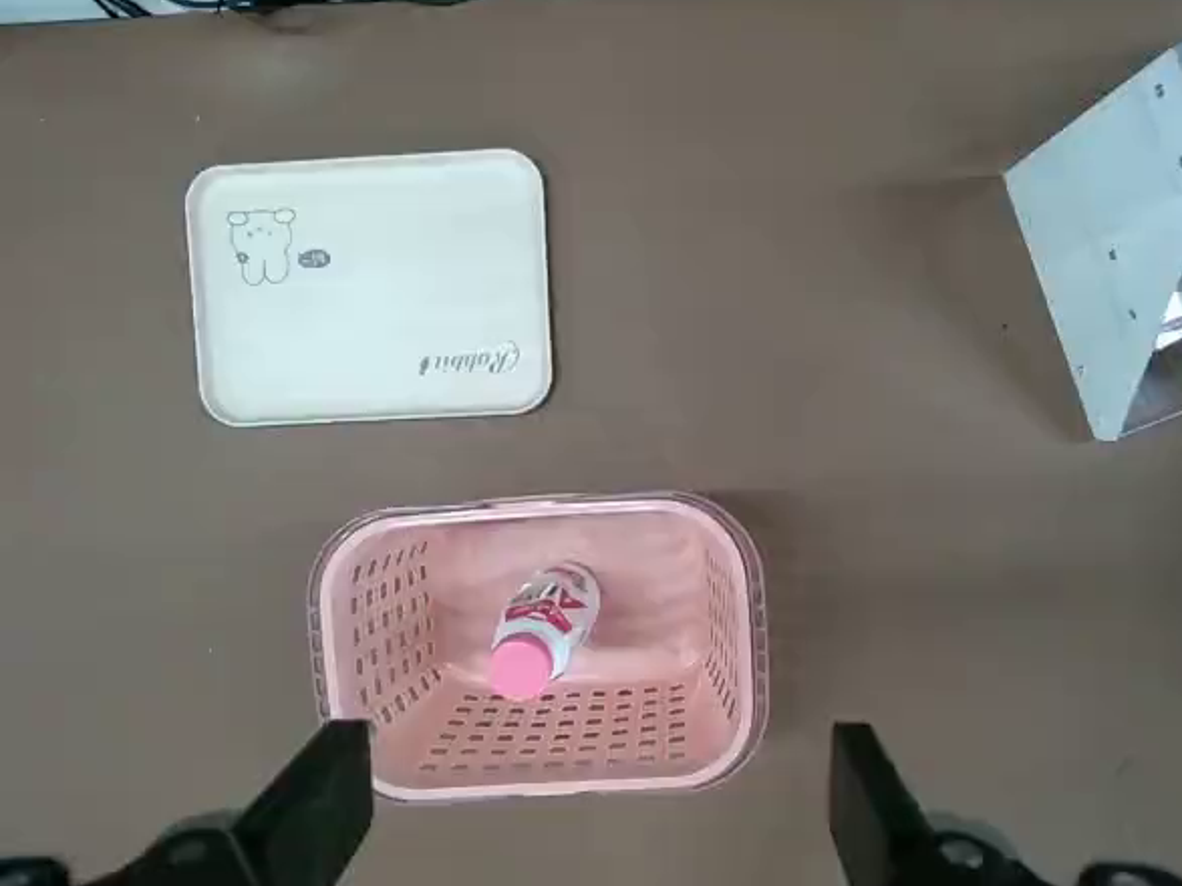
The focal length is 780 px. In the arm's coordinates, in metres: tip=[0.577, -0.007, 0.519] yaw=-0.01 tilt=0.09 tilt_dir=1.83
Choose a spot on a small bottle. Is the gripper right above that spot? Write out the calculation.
Small bottle: at (548, 619)
Going straight down, the gripper lands at: (662, 513)
Offset right in the image ≈ -0.072 m
Offset up in the image ≈ -0.056 m
Image right, in the arm's axes = (cos(yaw), sin(yaw)) = (cos(-0.01), sin(-0.01)) = (1.000, -0.010)
Image up, in the arm's axes = (-sin(yaw), cos(yaw)) = (0.010, 1.000)
Move = offset right * image right + offset up * image up = -0.072 * (1.000, -0.010) + (-0.056) * (0.010, 1.000) = (-0.073, -0.055) m
New position = tip + move = (0.577, -0.007) + (-0.073, -0.055) = (0.504, -0.062) m
Distance to move = sqrt((-0.073)^2 + (-0.055)^2) = 0.091 m
Lined up (within 0.02 m)? 0.091 >= 0.02, so no
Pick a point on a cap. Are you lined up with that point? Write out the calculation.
Cap: at (520, 671)
Going straight down, the gripper lands at: (662, 513)
Offset right in the image ≈ -0.083 m
Offset up in the image ≈ -0.079 m
Image right, in the arm's axes = (cos(yaw), sin(yaw)) = (cos(-0.01), sin(-0.01)) = (1.000, -0.010)
Image up, in the arm's axes = (-sin(yaw), cos(yaw)) = (0.010, 1.000)
Move = offset right * image right + offset up * image up = -0.083 * (1.000, -0.010) + (-0.079) * (0.010, 1.000) = (-0.084, -0.078) m
New position = tip + move = (0.577, -0.007) + (-0.084, -0.078) = (0.493, -0.085) m
Distance to move = sqrt((-0.084)^2 + (-0.078)^2) = 0.115 m
Lined up (within 0.02 m)? 0.115 >= 0.02, so no
